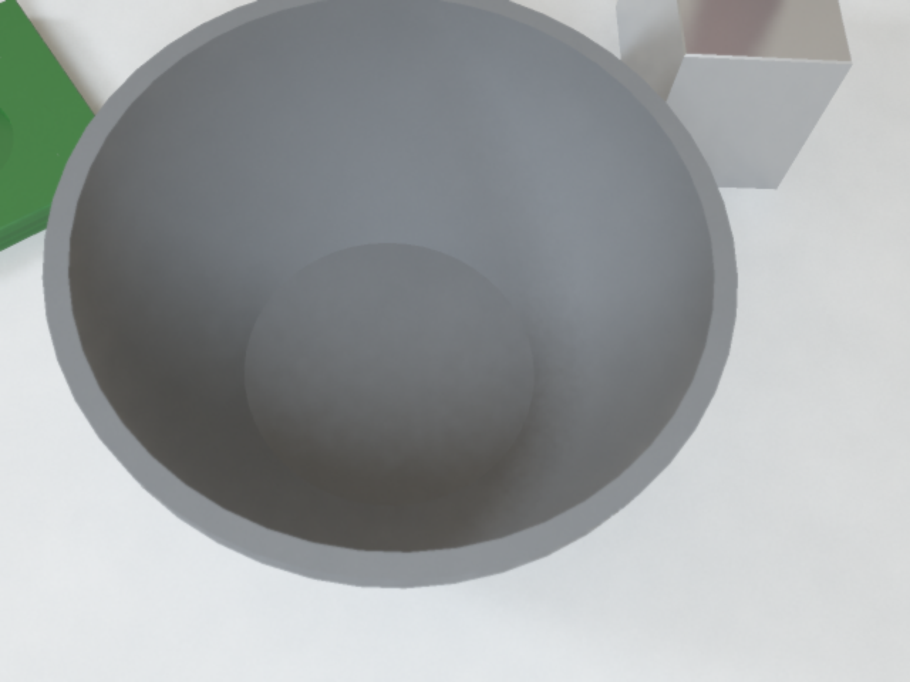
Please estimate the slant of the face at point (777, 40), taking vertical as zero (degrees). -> 90 deg
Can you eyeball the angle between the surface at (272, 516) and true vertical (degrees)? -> 29 deg
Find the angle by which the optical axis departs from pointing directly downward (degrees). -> 27 deg
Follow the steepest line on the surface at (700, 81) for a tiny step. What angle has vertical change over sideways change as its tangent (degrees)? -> 90 deg
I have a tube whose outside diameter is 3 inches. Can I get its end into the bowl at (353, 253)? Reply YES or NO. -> YES
